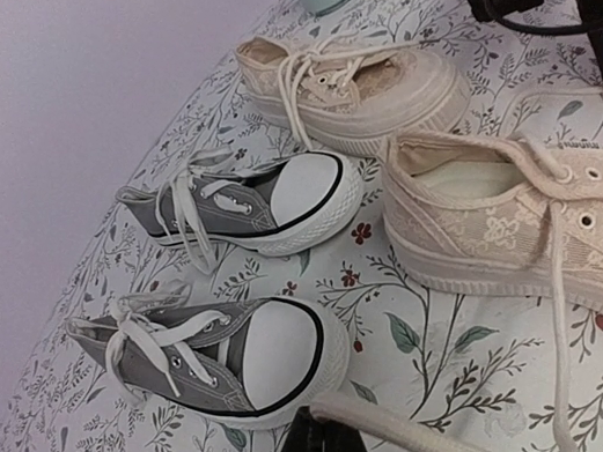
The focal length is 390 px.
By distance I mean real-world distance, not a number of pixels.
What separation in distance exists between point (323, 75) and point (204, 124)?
248mm

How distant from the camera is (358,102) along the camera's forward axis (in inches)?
11.41

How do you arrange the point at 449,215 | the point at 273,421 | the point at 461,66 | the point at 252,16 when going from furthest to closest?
the point at 252,16
the point at 461,66
the point at 273,421
the point at 449,215

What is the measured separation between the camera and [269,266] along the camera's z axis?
0.319 m

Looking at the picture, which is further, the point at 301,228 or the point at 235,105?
the point at 235,105

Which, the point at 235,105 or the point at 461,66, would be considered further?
the point at 235,105

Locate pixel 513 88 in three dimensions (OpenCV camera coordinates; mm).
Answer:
(170, -112, 274)

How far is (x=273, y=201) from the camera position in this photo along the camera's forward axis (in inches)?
11.16

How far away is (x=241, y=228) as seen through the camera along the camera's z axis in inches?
11.99

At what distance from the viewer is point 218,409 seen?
0.237m

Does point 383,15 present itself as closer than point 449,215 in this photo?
No

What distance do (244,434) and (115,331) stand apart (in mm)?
136

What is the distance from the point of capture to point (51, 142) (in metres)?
0.473

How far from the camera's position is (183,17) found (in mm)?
562

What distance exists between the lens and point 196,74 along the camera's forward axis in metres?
0.607

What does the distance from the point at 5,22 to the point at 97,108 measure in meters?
0.192

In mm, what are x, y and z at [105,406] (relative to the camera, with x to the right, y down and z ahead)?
(-202, 184, 344)

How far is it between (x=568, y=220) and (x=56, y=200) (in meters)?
0.590

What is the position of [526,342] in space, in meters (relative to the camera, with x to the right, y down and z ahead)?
(0.122, 0.064, 0.185)

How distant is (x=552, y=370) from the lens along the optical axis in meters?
0.169

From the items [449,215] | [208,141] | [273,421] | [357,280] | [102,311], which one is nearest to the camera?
[449,215]

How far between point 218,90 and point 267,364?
45.7 centimetres

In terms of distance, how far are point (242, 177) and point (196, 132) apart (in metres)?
0.251
